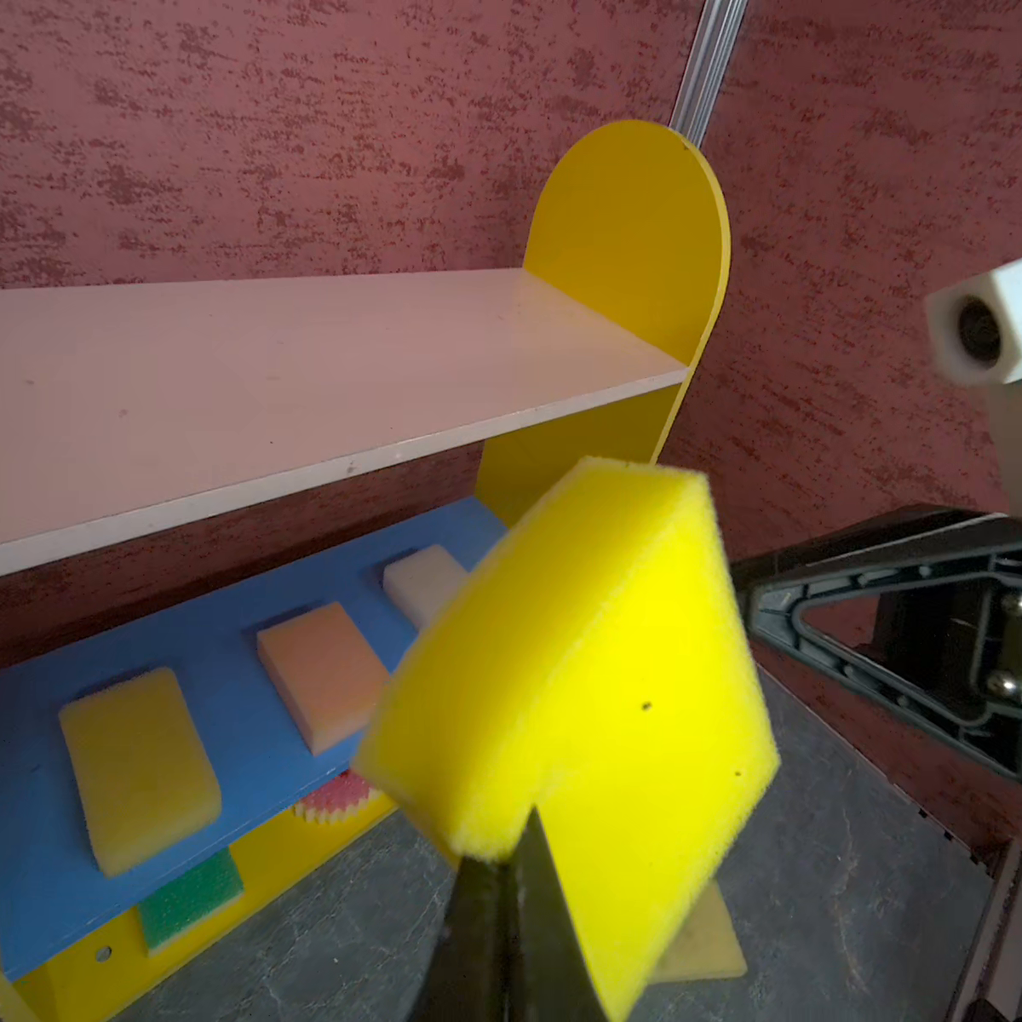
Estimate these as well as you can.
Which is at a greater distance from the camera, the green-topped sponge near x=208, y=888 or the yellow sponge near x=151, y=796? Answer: The green-topped sponge.
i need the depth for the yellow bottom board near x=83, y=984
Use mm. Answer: 409mm.
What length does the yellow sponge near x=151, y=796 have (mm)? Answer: 114mm.
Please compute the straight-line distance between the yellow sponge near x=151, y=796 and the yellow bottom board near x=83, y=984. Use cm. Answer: 17.3cm.
